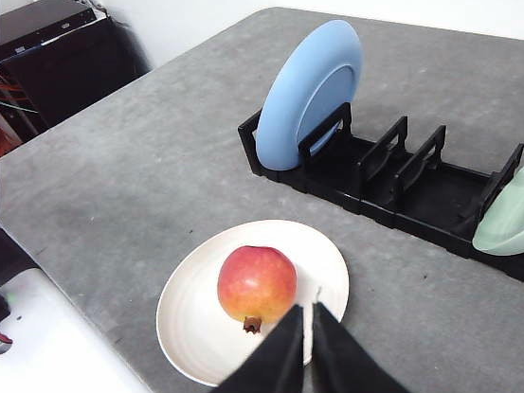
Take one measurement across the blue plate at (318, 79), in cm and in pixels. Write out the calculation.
True size ≈ 18.2 cm
Edges: (258, 156), (355, 34)
Size in the image = sqrt((355 - 258)^2 + (156 - 34)^2) = 156 px
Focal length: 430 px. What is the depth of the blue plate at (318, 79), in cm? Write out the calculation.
Depth = focal length * true size / size in the image = 430 * 18.2 / 156 = 50.2 cm
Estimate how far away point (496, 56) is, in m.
0.730
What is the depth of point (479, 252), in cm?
43.8
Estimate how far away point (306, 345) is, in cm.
40.5
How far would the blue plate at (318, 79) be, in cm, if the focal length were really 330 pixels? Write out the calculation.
Depth = focal length * true size / size in the image = 330 * 18.2 / 156 = 38.5 cm
